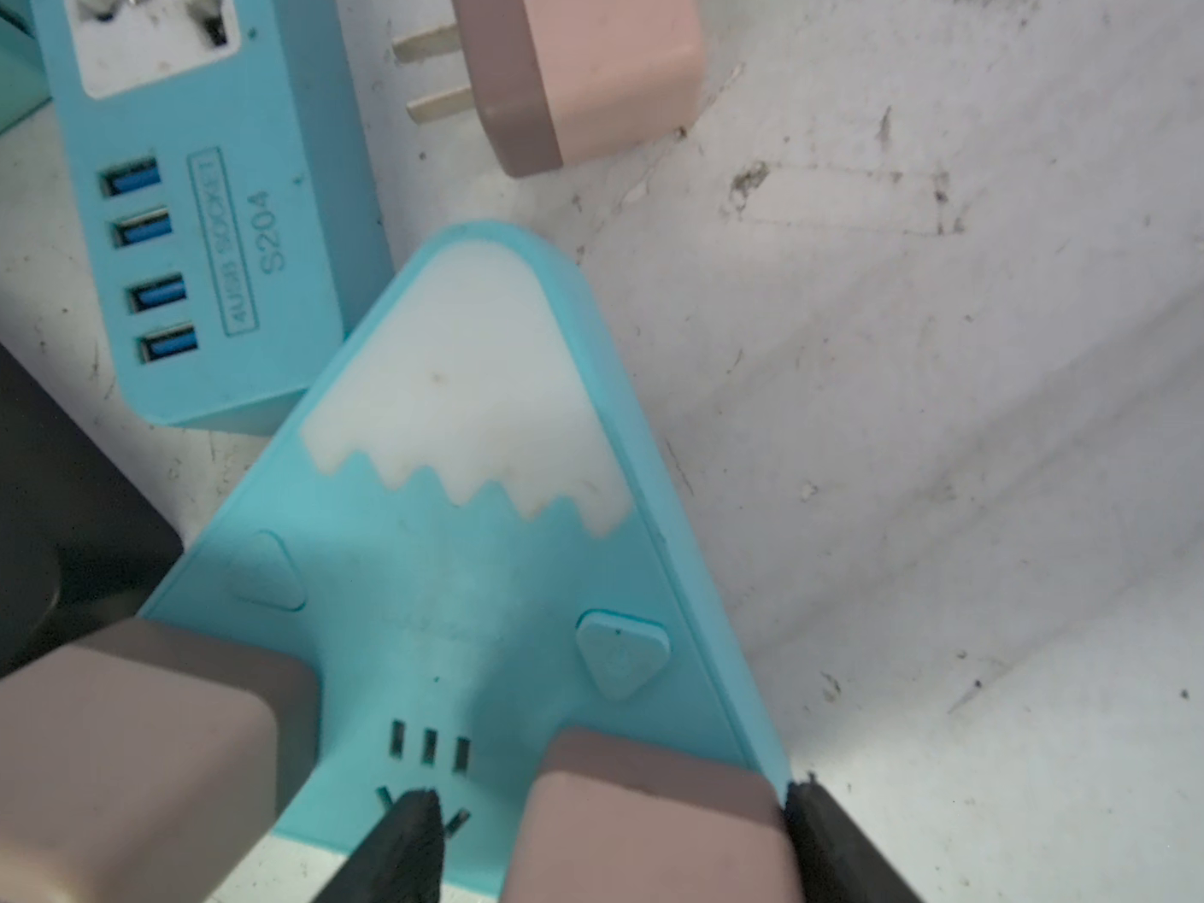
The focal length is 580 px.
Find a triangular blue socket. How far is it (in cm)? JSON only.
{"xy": [472, 557], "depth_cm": 9.8}
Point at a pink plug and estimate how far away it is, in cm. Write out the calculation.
Position in the image: (647, 877)
Endpoints: (508, 873), (797, 873)
Size in the image = 797 - 508 = 289 px
Real size ≈ 4.1 cm
Depth = focal length * real size / size in the image = 580 * 4.1 / 289 = 8.2 cm
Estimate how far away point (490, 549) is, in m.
0.10
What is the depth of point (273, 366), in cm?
11.3
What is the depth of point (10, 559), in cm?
11.9
